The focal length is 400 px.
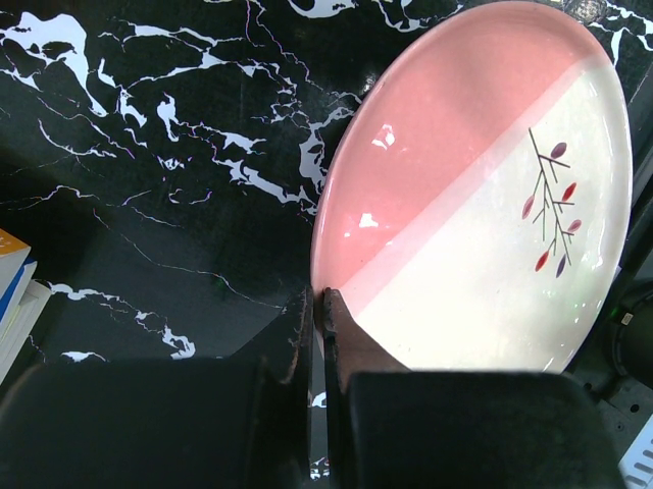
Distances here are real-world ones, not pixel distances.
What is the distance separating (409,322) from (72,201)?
18.5 cm

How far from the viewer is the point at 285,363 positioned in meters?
0.080

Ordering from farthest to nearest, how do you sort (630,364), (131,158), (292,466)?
(630,364) > (131,158) > (292,466)

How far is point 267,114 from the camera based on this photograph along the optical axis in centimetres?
21.0

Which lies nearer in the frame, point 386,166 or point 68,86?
point 386,166

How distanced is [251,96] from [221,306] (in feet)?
0.385

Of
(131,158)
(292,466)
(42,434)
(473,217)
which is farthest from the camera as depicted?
(131,158)

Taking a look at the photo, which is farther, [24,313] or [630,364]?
[630,364]

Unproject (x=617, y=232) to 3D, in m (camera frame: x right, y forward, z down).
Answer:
(0.169, 0.229, -0.009)

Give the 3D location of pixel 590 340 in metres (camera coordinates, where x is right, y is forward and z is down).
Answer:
(0.168, 0.252, 0.059)

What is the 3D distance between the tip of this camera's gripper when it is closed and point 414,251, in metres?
0.049

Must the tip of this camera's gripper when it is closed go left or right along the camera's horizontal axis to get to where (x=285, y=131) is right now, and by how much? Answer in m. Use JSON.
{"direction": "left", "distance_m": 0.021}

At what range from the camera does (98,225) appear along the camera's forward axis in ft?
0.702

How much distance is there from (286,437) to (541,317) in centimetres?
21.4

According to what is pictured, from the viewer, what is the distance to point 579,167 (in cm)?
21.2

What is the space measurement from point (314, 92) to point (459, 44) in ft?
0.266

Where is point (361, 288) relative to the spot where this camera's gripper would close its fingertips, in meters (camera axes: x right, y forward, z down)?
(0.015, 0.010, -0.003)

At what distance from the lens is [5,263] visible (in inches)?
6.53

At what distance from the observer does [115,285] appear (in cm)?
22.2

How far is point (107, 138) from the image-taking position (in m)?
0.205

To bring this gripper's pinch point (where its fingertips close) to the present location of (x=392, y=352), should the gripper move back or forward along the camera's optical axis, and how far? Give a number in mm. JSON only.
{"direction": "forward", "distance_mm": 30}

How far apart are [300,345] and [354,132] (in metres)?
0.079

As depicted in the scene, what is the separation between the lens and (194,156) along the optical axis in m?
0.211

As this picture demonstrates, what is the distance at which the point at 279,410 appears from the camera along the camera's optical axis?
1.84 inches

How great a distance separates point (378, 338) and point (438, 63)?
11.4 cm

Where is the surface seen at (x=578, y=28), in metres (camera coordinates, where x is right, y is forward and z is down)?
(0.111, 0.174, -0.098)

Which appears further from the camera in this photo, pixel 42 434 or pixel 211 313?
pixel 211 313
